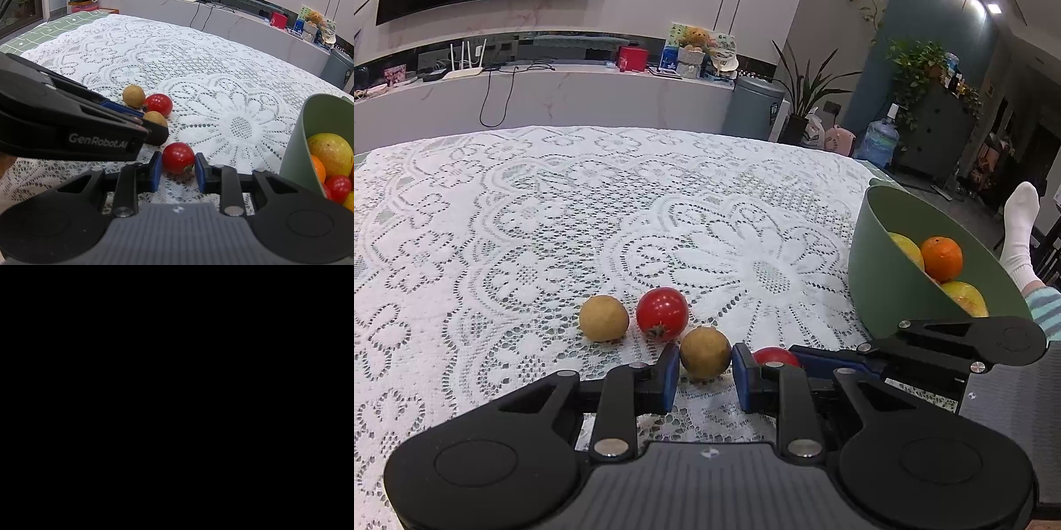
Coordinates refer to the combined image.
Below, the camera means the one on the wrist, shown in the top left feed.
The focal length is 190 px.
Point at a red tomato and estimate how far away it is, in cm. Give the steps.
Location: (177, 157)
Endpoints: (178, 142), (178, 175)
Apparent span = 175 - 142 = 33 px
Physical span: about 2.6 cm
Distance = focal length * physical span / apparent span = 190 * 2.6 / 33 = 15.0 cm
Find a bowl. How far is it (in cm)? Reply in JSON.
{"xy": [298, 145], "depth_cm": 11.1}
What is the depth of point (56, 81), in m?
0.12
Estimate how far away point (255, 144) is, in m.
0.20
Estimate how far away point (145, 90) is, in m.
0.25
